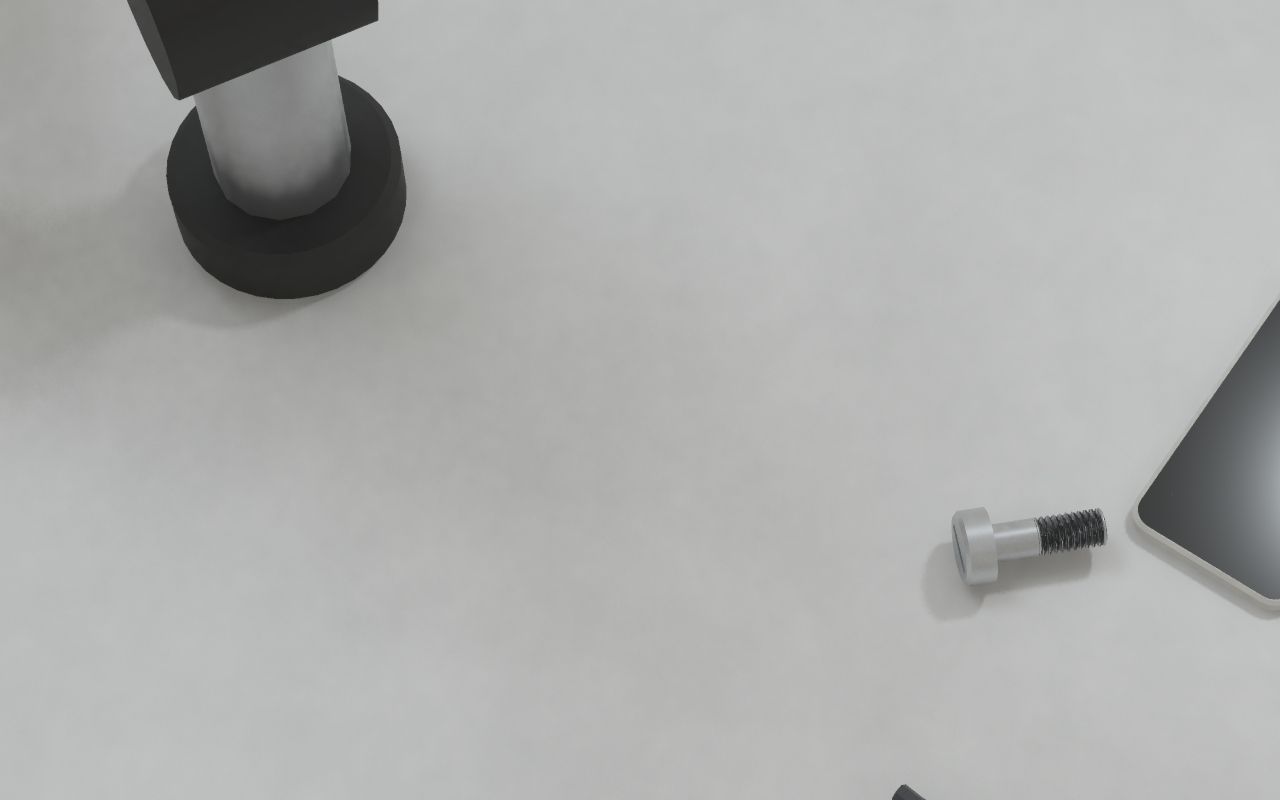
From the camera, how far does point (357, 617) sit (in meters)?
1.190

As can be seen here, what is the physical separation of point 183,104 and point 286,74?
0.559ft

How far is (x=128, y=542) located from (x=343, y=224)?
15.9 cm

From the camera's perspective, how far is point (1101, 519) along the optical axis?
1182 millimetres

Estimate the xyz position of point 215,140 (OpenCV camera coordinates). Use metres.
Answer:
(-0.171, -0.105, 1.195)

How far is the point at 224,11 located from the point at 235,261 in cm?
16.6

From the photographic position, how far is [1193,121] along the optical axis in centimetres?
129.3

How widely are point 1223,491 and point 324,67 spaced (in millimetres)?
400

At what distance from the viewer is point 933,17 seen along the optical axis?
131.9cm

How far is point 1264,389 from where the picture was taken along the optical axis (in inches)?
48.17

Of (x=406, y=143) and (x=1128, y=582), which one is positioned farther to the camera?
(x=406, y=143)

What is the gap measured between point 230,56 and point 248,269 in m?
0.150

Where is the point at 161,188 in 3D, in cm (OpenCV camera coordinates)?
(-20.7, -9.2, 128.3)

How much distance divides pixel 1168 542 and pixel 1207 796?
0.106 metres

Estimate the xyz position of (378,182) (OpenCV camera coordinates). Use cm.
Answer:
(-11.0, -9.1, 124.2)

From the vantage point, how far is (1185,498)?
1201 mm

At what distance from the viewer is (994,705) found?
3.840 feet

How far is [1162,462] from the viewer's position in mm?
1210

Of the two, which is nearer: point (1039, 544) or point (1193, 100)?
point (1039, 544)

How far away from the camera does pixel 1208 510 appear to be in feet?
3.933
